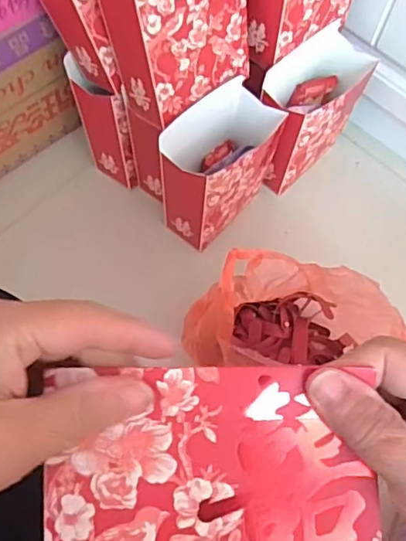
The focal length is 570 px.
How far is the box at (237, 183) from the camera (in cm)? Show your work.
Edge pixels: (280, 109), (168, 228)
Actual span ~ 21.4 cm
Span in pixels = sqrt((280 - 168)**2 + (228 - 109)**2) = 163 px
Distance from the camera = focal length * actual span / span in pixels = 570 * 21.4 / 163 = 74.8 cm
